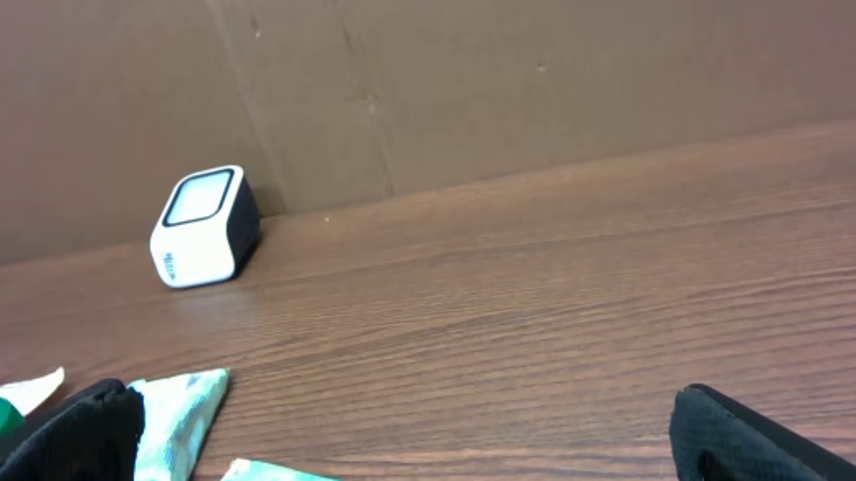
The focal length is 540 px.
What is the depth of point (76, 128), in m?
0.694
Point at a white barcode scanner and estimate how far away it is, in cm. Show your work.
Location: (207, 232)
Opposite edges: (151, 241), (259, 214)
Size in the image = √((259 - 151)² + (241 - 214)²) = 111 px
True size ≈ 12.0 cm
Depth = focal length × true size / size in the image = 540 × 12.0 / 111 = 58.4 cm
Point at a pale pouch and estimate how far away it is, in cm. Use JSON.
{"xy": [180, 397], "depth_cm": 37.6}
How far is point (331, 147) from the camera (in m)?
0.648
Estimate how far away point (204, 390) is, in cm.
37.7
